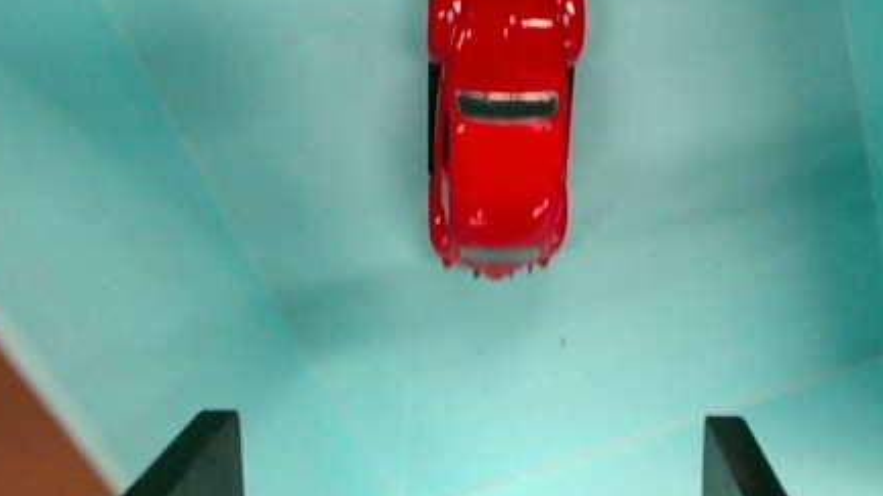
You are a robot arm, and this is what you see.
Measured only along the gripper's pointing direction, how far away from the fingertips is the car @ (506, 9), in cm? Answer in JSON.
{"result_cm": 5.6}
